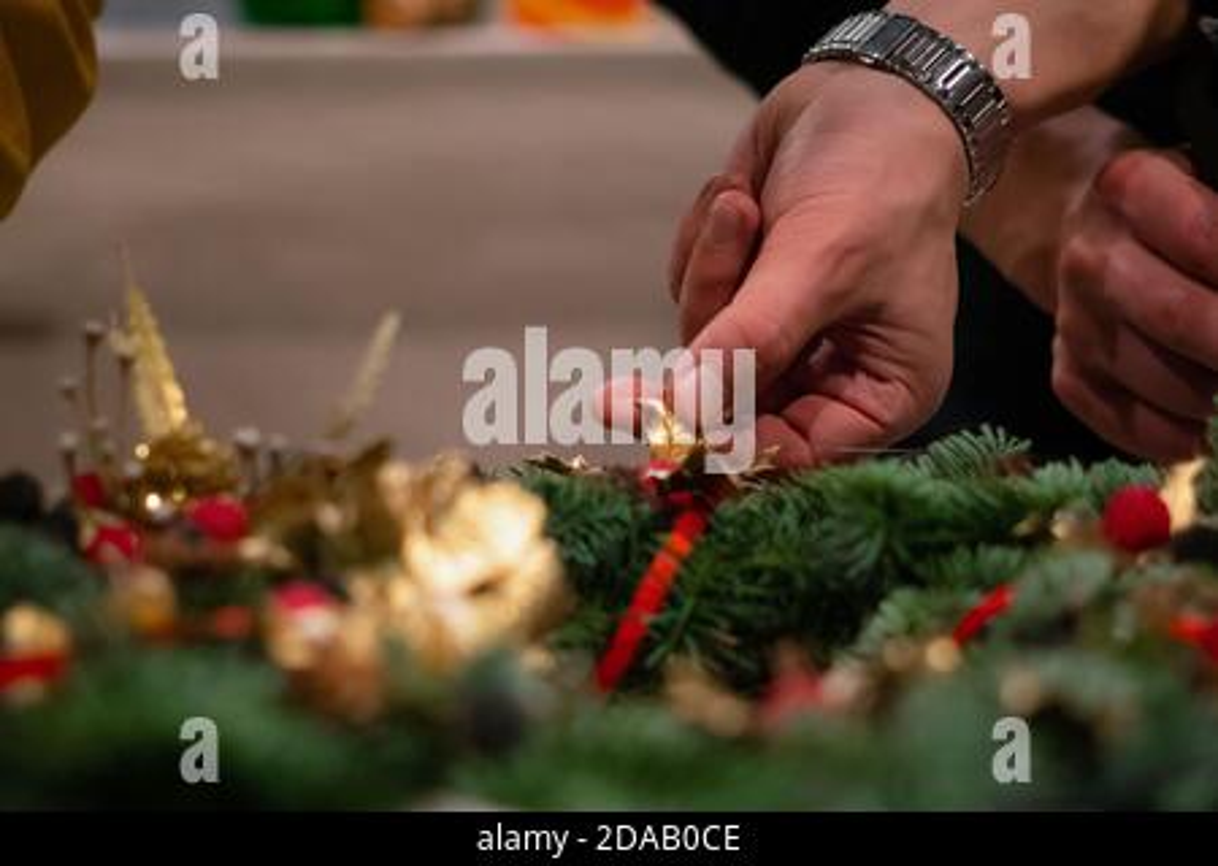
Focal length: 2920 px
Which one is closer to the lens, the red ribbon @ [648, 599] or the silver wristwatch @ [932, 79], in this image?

The red ribbon

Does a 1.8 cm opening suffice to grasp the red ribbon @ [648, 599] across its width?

Yes

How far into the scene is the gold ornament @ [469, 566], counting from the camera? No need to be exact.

~62 cm

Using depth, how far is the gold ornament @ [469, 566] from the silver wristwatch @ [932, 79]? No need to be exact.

~37 cm

